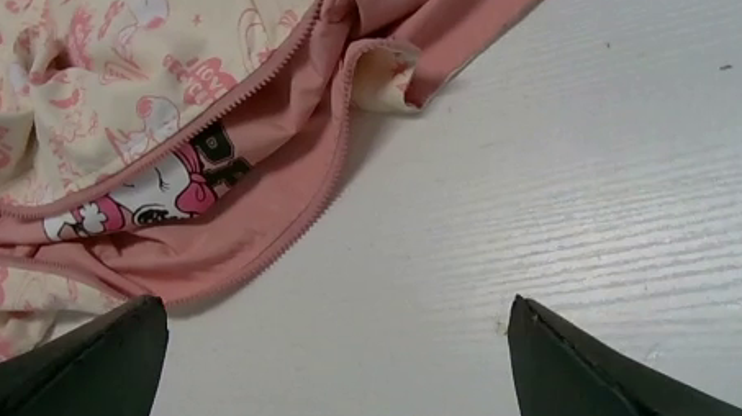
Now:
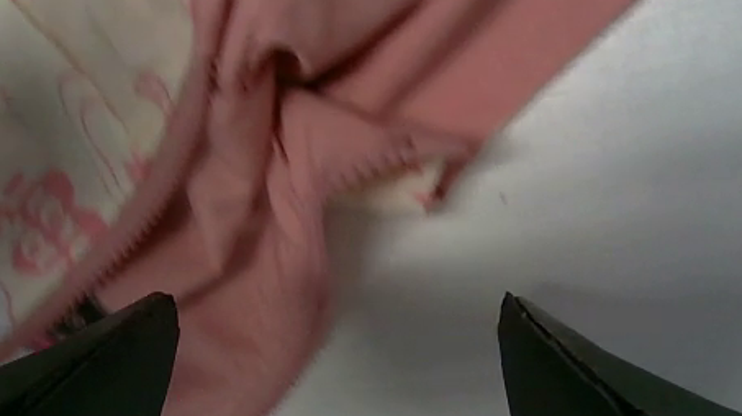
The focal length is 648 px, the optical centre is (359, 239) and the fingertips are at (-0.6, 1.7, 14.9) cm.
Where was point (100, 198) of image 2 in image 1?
[237, 69]
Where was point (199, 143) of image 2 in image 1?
[302, 46]
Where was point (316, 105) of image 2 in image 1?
[364, 39]
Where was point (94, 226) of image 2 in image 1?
[230, 82]
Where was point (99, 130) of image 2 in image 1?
[252, 37]
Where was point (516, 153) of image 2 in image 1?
[462, 86]
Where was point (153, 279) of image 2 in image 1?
[255, 126]
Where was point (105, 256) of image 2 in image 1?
[233, 99]
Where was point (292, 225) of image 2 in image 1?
[338, 105]
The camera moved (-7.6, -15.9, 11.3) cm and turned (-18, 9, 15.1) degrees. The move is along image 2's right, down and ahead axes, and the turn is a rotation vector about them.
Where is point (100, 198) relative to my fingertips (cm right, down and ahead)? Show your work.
In image 1: (237, 69)
Lens distortion: small
With the camera's turn undone = (237, 69) rotated by (18, -9, -15.1) degrees = (22, -128)
Disparity in y = -128 - 198 = -326 px
Pixels from centre = -128 - 239 = -367 px
Depth = (focal length * move down - pixels from centre * move ahead) / disparity = (648 * (-15.9) - (-367) * 11.3) / (-326) = (-10303.2 - (-4147.1)) / (-326) = -6156.1 / (-326) = 18.9 cm
Right of the camera = (x - centre x) * depth / focal length = (100 - 359) * 18.9 / 648 = -7.6 cm
Down from the camera = (y - centre y) * depth / focal length = (198 - 239) * 18.9 / 648 = -1.2 cm
From the fingertips = (right, down, depth) - fingertips = (-7.6, -1.2, 18.9) - (-0.6, 1.7, 14.9) = (-7.0, -2.9, 4.0) cm
If I closed now, would that point be between the fingertips? no
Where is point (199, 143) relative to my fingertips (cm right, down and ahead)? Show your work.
In image 1: (302, 46)
Lens distortion: small
With the camera's turn undone = (302, 46) rotated by (18, -9, -15.1) degrees = (90, -175)
Disparity in y = -175 - 143 = -318 px
Pixels from centre = -175 - 239 = -414 px
Depth = (focal length * move down - pixels from centre * move ahead) / disparity = (648 * (-15.9) - (-414) * 11.3) / (-318) = (-10303.2 - (-4678.2)) / (-318) = -5625 / (-318) = 17.7 cm
Right of the camera = (x - centre x) * depth / focal length = (199 - 359) * 17.7 / 648 = -4.4 cm
Down from the camera = (y - centre y) * depth / focal length = (143 - 239) * 17.7 / 648 = -2.6 cm
From the fingertips = (right, down, depth) - fingertips = (-4.4, -2.6, 17.7) - (-0.6, 1.7, 14.9) = (-3.8, -4.3, 2.8) cm
If I closed now, would that point be between the fingertips? no
